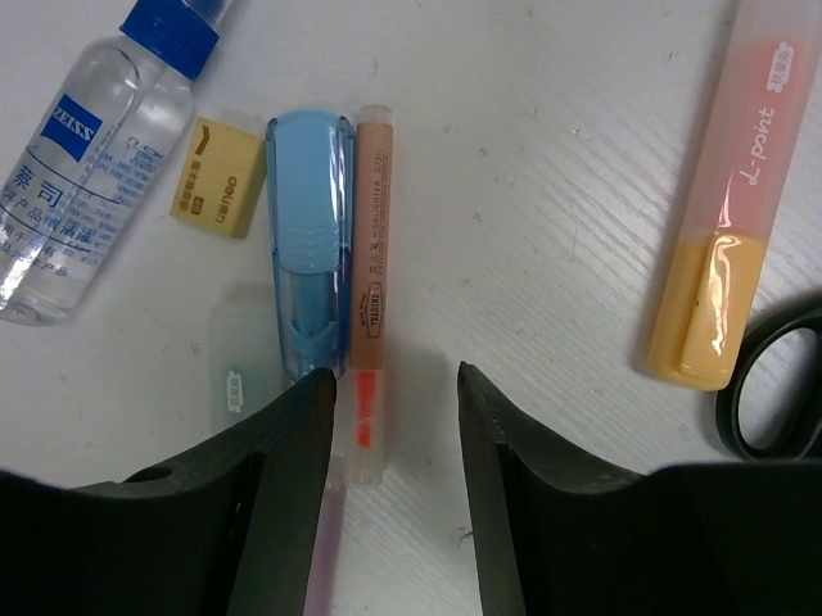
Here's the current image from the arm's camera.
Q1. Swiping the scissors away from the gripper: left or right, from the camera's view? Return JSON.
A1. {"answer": "right"}

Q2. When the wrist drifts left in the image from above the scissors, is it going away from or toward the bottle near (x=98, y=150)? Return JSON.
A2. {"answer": "toward"}

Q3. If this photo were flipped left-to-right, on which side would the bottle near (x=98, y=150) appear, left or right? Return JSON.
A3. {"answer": "right"}

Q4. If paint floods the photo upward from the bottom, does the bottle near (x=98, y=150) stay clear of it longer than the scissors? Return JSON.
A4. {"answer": "yes"}

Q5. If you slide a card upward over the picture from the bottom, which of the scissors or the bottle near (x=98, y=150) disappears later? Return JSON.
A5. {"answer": "the bottle"}

